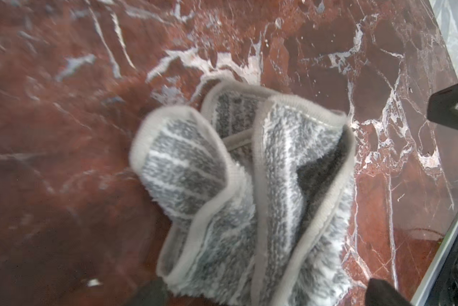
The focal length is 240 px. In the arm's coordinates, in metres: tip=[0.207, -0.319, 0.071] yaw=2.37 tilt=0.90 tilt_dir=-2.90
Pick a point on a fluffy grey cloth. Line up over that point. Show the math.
Fluffy grey cloth: at (272, 189)
Where the gripper would land: (216, 273)
Offset right in the image ~ 0.010 m
Offset up in the image ~ 0.039 m
Image right, in the arm's axes = (cos(yaw), sin(yaw)) = (cos(2.37), sin(2.37)) = (-0.717, 0.697)
Image up, in the arm's axes = (-sin(yaw), cos(yaw)) = (-0.697, -0.717)
Move = offset right * image right + offset up * image up = 0.010 * (-0.717, 0.697) + 0.039 * (-0.697, -0.717) = (-0.034, -0.021) m
New position = tip + move = (0.207, -0.319) + (-0.034, -0.021) = (0.173, -0.340) m
Length of the move = sqrt((-0.034)**2 + (-0.021)**2) = 0.040 m
Lined up already (within 0.02 m)? 0.040 >= 0.02, so no
